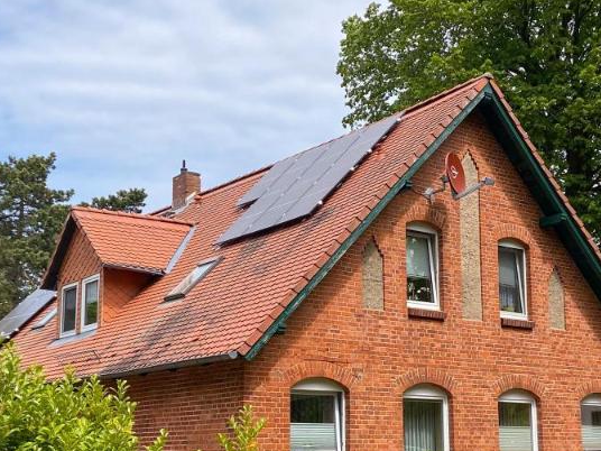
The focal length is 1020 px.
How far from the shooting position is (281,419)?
1504 cm

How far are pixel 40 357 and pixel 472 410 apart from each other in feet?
30.2

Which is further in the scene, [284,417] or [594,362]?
[594,362]

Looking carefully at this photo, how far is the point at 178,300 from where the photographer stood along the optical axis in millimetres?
18086

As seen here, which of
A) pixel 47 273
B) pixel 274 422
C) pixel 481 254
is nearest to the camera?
pixel 274 422

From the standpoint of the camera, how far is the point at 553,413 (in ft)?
60.1

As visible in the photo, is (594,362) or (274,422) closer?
(274,422)

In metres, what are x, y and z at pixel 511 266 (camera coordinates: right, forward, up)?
(3.97, 18.94, -0.77)

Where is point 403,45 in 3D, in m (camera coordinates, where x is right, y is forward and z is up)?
(2.59, 25.88, 4.49)

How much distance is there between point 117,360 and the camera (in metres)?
17.2

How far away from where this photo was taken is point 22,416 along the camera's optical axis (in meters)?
11.3

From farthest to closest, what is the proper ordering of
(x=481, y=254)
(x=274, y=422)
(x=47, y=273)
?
(x=47, y=273)
(x=481, y=254)
(x=274, y=422)

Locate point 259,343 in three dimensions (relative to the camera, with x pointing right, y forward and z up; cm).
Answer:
(-58, 1432, -168)

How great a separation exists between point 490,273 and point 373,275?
2736mm

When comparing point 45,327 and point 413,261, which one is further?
point 45,327

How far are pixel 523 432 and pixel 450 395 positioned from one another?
6.49ft

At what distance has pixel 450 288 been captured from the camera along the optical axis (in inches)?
690

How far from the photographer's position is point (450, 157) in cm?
1774

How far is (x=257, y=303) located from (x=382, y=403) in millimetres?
2744

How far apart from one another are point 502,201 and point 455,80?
6.08 meters

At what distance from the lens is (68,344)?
67.3ft

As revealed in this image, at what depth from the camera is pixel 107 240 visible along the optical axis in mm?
20558

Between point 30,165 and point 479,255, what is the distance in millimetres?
46367
